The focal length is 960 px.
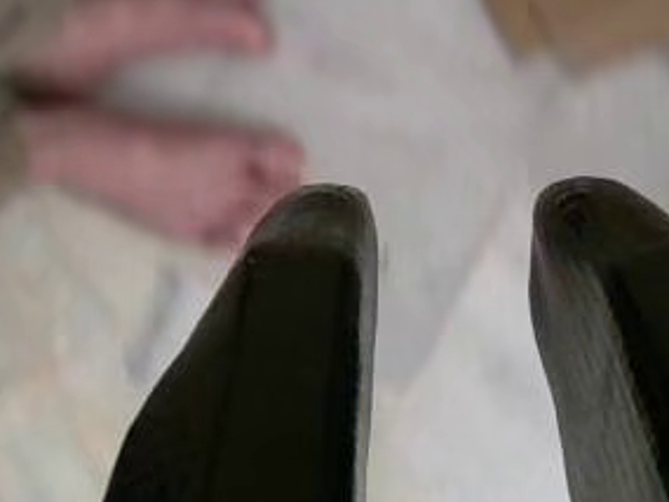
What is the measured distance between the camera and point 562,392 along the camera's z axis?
0.310ft

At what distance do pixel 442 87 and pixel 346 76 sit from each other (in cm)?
7.0

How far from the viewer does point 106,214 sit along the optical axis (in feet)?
2.404

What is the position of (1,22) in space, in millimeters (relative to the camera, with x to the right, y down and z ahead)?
(-189, -131, 533)

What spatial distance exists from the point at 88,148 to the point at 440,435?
0.314m

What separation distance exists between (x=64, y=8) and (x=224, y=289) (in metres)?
0.573

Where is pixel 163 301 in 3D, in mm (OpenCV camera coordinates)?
(-129, 36, 727)

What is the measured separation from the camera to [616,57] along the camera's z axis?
0.593 metres

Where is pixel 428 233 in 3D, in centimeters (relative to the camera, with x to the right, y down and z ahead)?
(6.5, -1.4, 65.6)

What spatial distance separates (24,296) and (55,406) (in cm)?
9.0

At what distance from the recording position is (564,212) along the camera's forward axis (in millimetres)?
91

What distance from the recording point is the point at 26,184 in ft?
2.115

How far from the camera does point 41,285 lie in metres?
0.760

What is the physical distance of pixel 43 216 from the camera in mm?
752

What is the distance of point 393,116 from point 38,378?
0.355 meters

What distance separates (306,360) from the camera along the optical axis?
6.8cm

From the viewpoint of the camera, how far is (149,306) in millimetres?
731

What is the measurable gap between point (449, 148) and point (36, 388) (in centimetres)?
38.3
